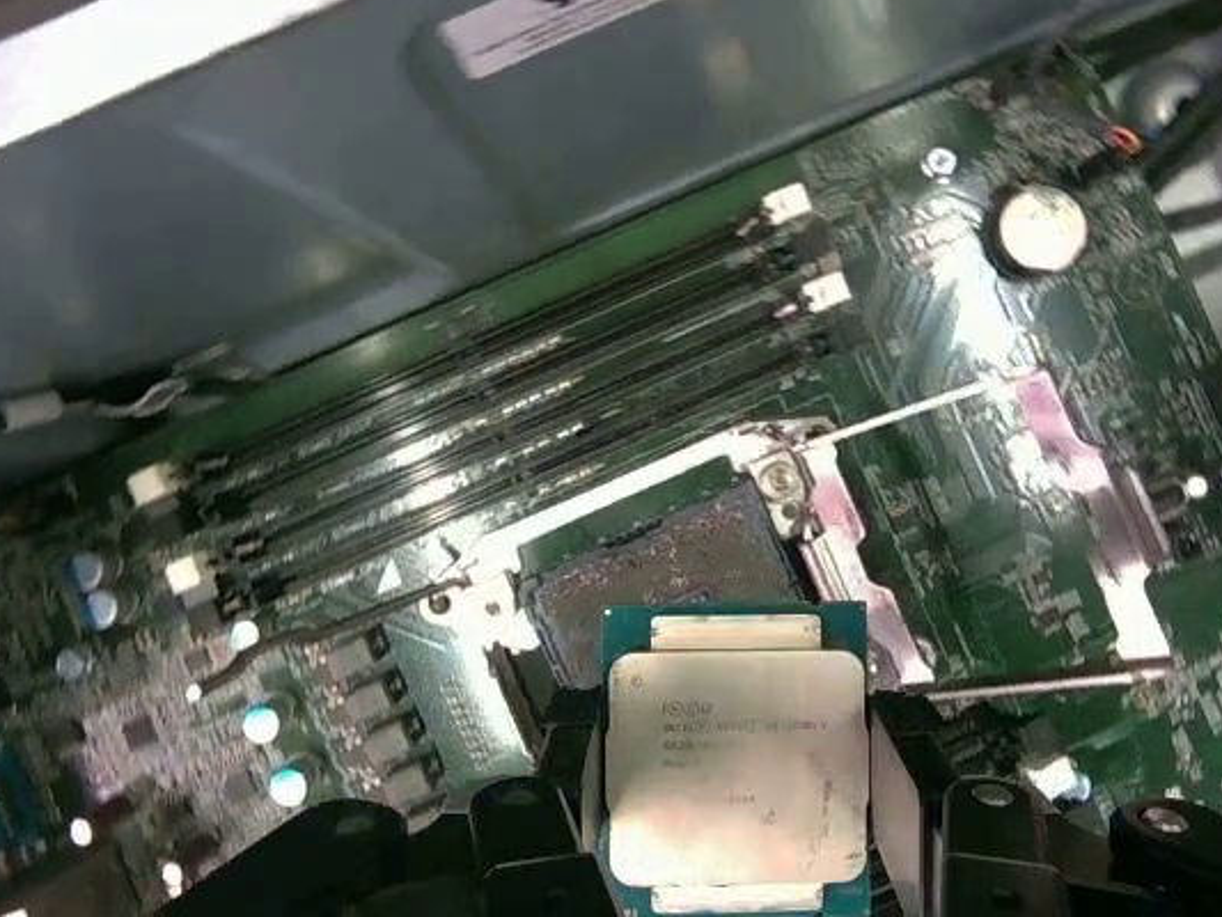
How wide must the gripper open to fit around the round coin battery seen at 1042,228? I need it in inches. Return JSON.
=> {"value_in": 0.9}
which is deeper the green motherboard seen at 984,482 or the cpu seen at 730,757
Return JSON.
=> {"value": "green motherboard"}
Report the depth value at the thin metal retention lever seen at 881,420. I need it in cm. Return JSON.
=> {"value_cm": 21.1}
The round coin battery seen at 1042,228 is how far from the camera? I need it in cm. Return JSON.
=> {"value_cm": 20.7}
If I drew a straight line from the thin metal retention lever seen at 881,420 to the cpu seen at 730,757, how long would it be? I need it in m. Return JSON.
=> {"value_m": 0.090}
